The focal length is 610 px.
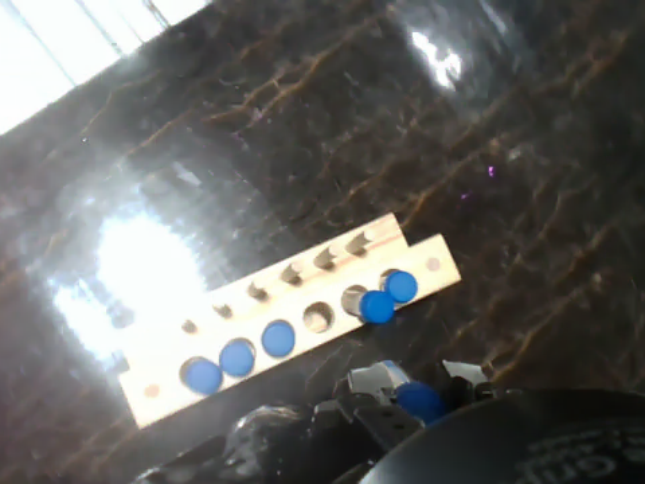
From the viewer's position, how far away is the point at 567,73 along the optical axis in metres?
0.565

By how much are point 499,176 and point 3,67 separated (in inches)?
16.29

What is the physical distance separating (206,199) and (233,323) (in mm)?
102

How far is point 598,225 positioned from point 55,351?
463mm

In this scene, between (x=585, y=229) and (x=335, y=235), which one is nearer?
(x=335, y=235)

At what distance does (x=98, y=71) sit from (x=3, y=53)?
72 millimetres

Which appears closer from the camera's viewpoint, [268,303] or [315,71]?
[268,303]

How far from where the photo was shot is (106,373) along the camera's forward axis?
44.9 cm

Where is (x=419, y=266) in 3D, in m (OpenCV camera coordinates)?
(0.067, 0.017, 0.421)

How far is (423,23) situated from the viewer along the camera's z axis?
54.3cm

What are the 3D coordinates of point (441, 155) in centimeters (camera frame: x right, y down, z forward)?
(10.3, -7.5, 52.8)

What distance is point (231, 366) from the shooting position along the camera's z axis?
0.361m

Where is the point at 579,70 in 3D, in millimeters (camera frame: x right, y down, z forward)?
(236, -157, 568)

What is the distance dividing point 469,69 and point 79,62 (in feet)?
1.079

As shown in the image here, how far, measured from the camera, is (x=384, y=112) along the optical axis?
0.524m

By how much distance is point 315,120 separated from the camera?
1.676 feet

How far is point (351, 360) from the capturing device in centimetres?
48.7

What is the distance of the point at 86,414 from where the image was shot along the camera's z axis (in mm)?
442

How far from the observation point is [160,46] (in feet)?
1.620

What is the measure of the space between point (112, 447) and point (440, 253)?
276mm

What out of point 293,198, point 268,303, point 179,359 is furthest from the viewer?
point 293,198

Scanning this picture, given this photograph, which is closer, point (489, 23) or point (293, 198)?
point (293, 198)

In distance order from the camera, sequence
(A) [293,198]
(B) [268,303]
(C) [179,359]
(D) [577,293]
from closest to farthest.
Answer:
1. (C) [179,359]
2. (B) [268,303]
3. (A) [293,198]
4. (D) [577,293]
